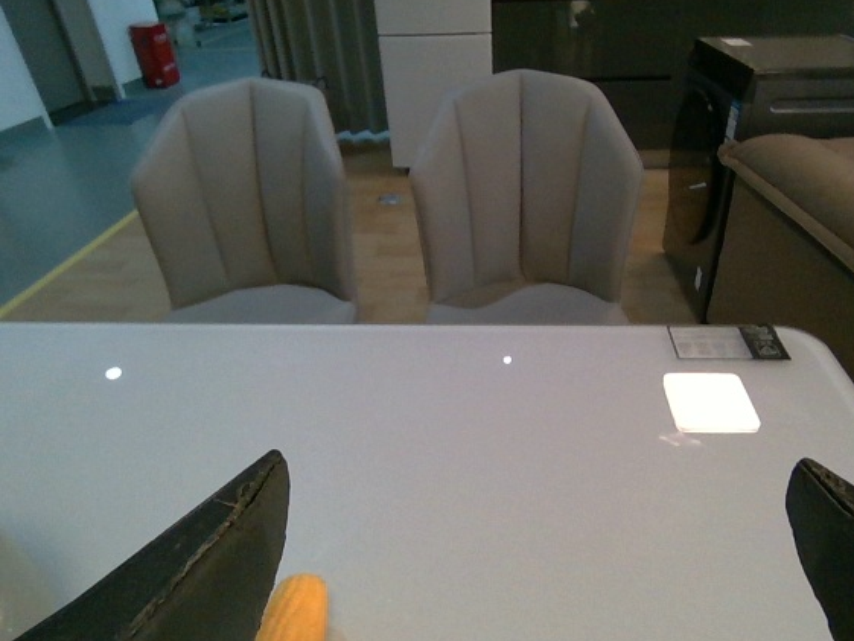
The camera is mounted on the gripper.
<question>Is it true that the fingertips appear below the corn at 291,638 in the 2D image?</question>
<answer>no</answer>
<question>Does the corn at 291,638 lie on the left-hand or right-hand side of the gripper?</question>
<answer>left</answer>
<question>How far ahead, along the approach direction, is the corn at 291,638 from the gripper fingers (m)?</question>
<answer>approx. 0.171 meters</answer>
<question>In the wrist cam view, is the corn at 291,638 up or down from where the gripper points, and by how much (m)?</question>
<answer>down by 0.302 meters</answer>
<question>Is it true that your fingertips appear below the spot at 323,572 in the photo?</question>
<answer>no</answer>
